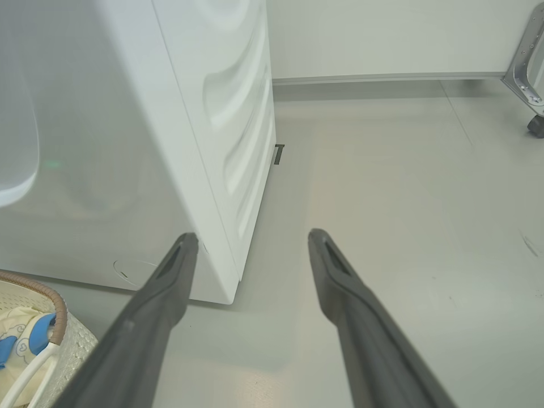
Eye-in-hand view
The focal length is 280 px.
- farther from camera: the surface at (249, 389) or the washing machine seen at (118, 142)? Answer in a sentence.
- The surface at (249, 389) is more distant.
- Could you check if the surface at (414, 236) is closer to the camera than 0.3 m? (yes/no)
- no
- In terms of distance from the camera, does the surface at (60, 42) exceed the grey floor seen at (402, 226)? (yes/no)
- no
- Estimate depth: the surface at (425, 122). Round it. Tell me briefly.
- 0.69 m.
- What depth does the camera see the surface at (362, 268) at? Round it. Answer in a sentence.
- The depth is 0.45 m.
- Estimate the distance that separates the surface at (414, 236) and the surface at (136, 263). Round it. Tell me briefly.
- Looks like 0.44 m.
